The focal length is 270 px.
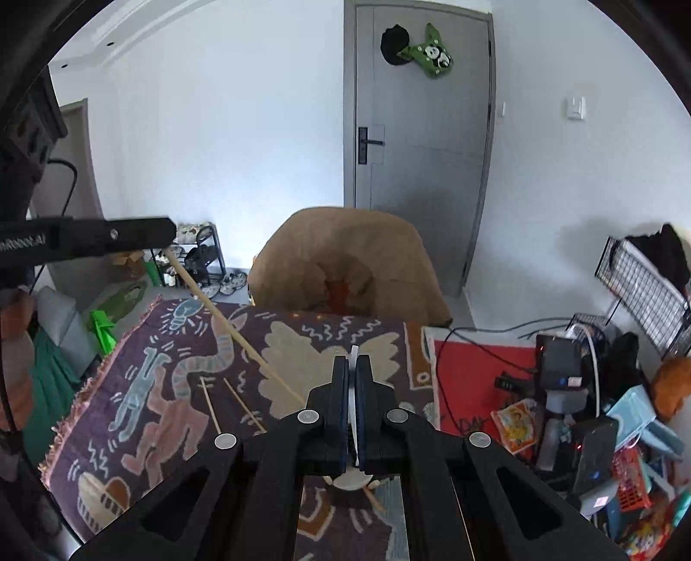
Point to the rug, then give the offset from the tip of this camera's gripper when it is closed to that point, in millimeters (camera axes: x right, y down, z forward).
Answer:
[182, 410], offset (-286, 157, 229)

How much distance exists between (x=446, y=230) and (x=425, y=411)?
1467 millimetres

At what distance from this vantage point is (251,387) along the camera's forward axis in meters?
0.414

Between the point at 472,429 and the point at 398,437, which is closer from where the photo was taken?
the point at 398,437

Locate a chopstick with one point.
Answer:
[233, 332]

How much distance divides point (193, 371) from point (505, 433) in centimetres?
55.6

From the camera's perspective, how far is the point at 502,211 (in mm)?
1162

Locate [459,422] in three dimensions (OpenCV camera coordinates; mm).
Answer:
(172, 197, 360)

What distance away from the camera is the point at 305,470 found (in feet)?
0.216

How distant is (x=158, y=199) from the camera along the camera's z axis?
172.2cm

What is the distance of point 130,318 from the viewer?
1.606 metres

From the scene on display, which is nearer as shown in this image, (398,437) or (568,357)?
(398,437)

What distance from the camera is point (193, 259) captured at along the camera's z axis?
5.685 ft

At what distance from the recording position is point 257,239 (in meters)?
1.846

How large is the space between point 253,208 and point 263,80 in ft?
2.972

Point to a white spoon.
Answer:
(354,389)

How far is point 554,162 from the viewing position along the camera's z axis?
64.3 centimetres

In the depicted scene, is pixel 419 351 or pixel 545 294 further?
pixel 545 294

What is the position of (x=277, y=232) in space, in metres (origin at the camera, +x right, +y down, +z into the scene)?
(-0.206, -0.185, 0.727)

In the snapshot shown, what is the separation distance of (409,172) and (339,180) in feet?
1.395
